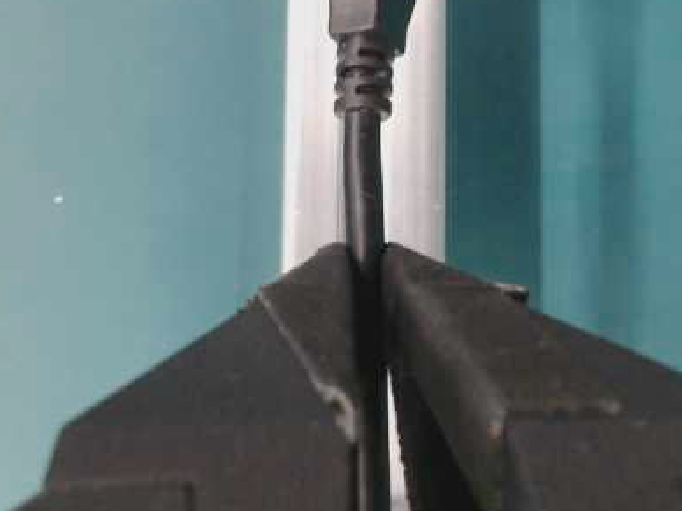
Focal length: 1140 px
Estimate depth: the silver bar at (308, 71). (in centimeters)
Around 23.0cm.
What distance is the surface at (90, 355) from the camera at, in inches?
Close to 9.2in.
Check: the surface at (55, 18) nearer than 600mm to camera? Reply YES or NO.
YES
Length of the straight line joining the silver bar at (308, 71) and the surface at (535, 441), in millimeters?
161mm or so.
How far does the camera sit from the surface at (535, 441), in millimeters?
It's 79mm away.
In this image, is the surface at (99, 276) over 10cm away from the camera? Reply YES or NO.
YES
